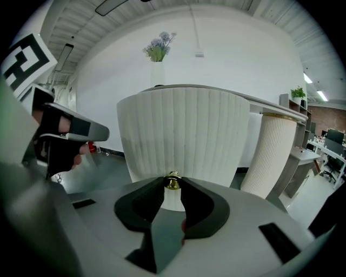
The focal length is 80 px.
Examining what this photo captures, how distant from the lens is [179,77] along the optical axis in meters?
0.714

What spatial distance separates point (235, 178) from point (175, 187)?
3.413 feet

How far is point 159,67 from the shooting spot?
0.309 meters

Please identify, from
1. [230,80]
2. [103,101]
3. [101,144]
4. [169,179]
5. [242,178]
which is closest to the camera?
[169,179]

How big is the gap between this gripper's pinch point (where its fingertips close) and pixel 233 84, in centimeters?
97.0

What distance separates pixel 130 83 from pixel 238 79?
1.215 meters

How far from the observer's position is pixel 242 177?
74.1 cm

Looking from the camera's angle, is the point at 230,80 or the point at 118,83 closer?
the point at 230,80

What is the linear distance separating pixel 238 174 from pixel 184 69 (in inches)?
51.89

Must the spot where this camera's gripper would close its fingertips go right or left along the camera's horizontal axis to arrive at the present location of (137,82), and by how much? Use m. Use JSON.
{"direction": "left", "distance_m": 0.413}

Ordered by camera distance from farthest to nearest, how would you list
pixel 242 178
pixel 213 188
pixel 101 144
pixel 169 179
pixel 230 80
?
1. pixel 101 144
2. pixel 242 178
3. pixel 230 80
4. pixel 169 179
5. pixel 213 188

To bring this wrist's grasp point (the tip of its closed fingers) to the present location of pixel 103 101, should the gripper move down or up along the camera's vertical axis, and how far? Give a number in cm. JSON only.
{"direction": "up", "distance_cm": 65.6}

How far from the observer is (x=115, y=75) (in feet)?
2.805

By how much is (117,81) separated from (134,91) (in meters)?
0.381

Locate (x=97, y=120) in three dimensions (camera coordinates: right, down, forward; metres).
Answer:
(-1.365, -0.335, 1.155)

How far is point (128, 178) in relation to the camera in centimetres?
80.9

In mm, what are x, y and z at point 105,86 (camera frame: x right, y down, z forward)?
(-1067, -813, 941)

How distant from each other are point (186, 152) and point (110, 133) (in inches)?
57.74

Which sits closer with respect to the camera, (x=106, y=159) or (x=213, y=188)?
(x=213, y=188)

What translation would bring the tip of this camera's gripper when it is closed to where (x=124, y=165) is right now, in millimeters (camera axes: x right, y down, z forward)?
(-667, 329, 897)

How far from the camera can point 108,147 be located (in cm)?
124.7

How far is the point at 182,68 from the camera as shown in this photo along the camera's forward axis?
679 millimetres

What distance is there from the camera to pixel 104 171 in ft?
2.852

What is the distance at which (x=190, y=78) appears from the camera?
0.691 m

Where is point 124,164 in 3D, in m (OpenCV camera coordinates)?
(-0.694, 0.370, 1.037)

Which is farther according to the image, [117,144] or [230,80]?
[117,144]

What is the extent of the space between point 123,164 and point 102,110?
37.64 inches
